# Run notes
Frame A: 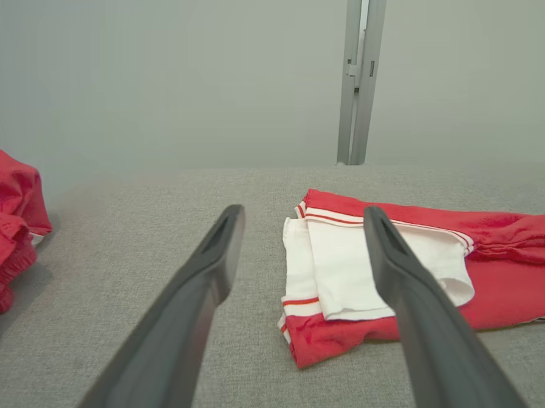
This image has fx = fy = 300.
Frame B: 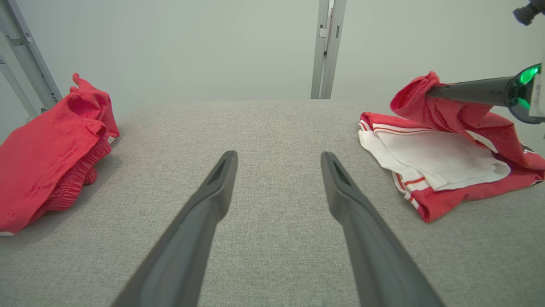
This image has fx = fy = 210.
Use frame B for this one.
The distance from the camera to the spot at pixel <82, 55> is seventy-one centimetres.
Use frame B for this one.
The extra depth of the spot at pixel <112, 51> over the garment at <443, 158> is forty-three centimetres.
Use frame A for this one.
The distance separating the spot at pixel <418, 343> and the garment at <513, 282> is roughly twenty-six centimetres.
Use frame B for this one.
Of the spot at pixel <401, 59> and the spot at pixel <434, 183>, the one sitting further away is the spot at pixel <401, 59>.
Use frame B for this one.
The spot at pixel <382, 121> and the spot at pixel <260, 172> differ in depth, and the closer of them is the spot at pixel <260, 172>.
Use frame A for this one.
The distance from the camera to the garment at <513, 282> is twenty-four centimetres.
